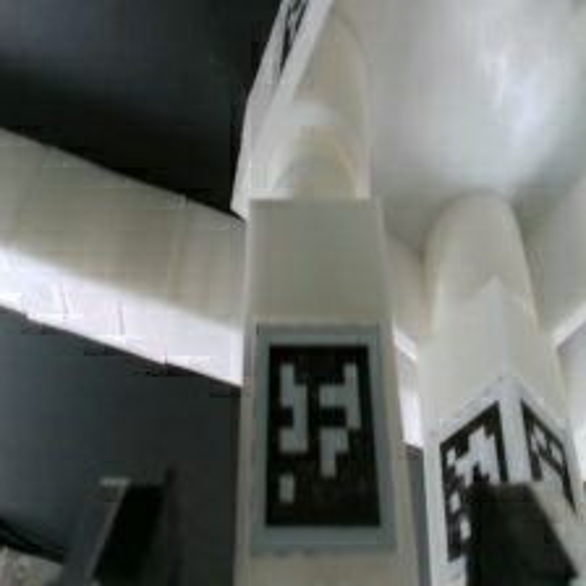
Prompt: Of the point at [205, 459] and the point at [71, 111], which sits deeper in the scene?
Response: The point at [205, 459] is farther.

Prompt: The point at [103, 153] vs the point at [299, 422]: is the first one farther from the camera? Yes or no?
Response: Yes.

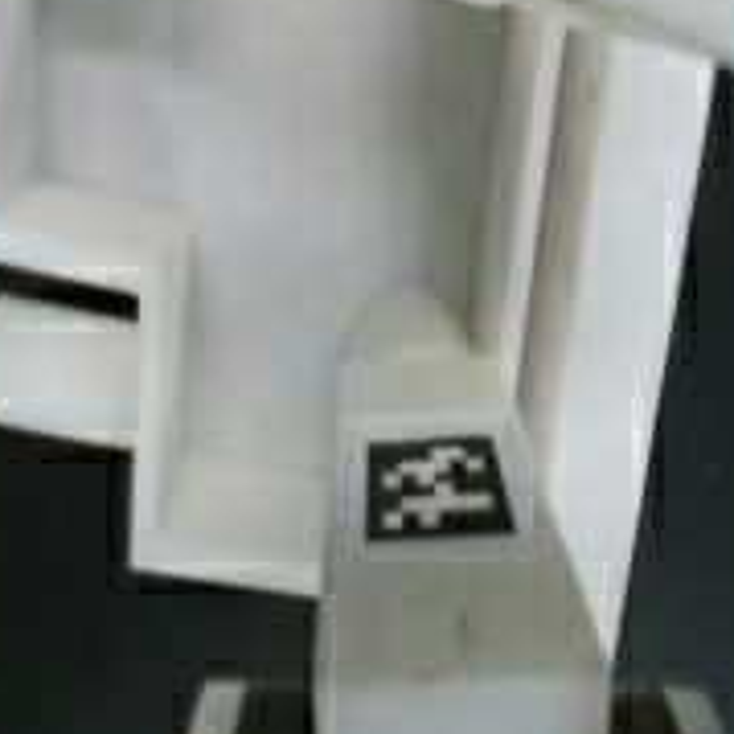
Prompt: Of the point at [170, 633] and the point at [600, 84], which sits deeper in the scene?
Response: The point at [170, 633] is farther.

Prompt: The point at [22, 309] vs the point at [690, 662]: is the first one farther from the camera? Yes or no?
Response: No.

